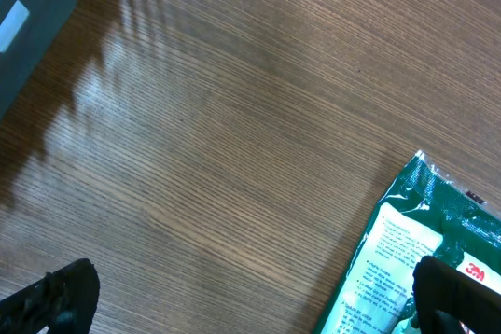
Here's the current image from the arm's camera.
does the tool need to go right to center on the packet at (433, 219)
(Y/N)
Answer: Y
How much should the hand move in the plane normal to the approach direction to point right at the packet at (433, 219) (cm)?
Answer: 13 centimetres to the right and 6 centimetres down
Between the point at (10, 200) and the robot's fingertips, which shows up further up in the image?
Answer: the point at (10, 200)
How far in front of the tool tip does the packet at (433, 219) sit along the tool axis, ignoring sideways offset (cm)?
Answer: about 12 centimetres
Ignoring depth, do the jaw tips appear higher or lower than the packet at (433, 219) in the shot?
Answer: lower
